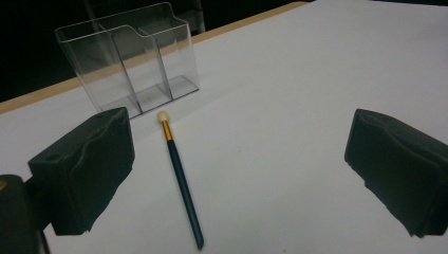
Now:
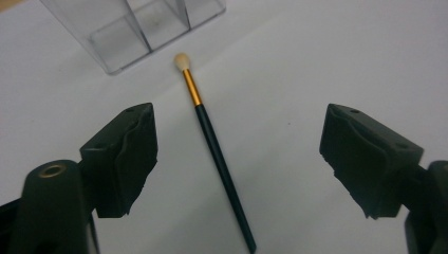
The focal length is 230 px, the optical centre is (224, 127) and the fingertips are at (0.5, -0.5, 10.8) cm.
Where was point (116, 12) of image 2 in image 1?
[124, 94]
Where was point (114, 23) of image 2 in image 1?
[120, 100]
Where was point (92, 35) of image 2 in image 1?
[103, 106]
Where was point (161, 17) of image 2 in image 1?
[153, 95]
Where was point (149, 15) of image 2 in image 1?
[145, 94]
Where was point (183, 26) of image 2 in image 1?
[167, 98]
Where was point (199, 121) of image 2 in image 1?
[169, 151]
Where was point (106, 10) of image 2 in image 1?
[118, 93]
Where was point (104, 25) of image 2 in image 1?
[112, 101]
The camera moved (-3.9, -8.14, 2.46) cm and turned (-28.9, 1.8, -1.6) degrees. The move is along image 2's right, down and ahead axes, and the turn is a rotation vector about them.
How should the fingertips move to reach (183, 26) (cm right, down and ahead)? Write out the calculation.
In image 1: (167, 98)
Lens distortion: small
Without the rotation = (167, 98) rotated by (28.9, -1.8, 1.6) degrees = (148, -44)
Shift in y = -44 - 26 = -70 px
Pixels from centre = -44 - 127 = -171 px
Depth = (focal length × move down - pixels from centre × move ahead) / shift = (230 × (-8.14) - (-171) × 2.46) / (-70) = (-1872.2 - (-420.66)) / (-70) = -1451.54 / (-70) = 20.7 cm
Right of the camera = (x - centre x) × depth / focal length = (183 - 224) × 20.7 / 230 = -3.7 cm
Down from the camera = (y - centre y) × depth / focal length = (26 - 127) × 20.7 / 230 = -9.1 cm
From the fingertips = (right, down, depth) - fingertips = (-3.7, -9.1, 20.7) - (0.5, -0.5, 10.8) = (-4.2, -8.6, 9.9) cm
Between the fingers? no
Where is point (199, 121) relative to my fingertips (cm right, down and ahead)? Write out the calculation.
In image 1: (169, 151)
Lens distortion: small
Without the rotation = (169, 151) rotated by (28.9, -1.8, 1.6) degrees = (157, 27)
Shift in y = 27 - 121 = -94 px
Pixels from centre = 27 - 127 = -100 px
Depth = (focal length × move down - pixels from centre × move ahead) / shift = (230 × (-8.14) - (-100) × 2.46) / (-94) = (-1872.2 - (-246)) / (-94) = -1626.2 / (-94) = 17.3 cm
Right of the camera = (x - centre x) × depth / focal length = (199 - 224) × 17.3 / 230 = -1.9 cm
Down from the camera = (y - centre y) × depth / focal length = (121 - 127) × 17.3 / 230 = -0.5 cm
From the fingertips = (right, down, depth) - fingertips = (-1.9, -0.5, 17.3) - (0.5, -0.5, 10.8) = (-2.4, 0.0, 6.5) cm
Between the fingers? no
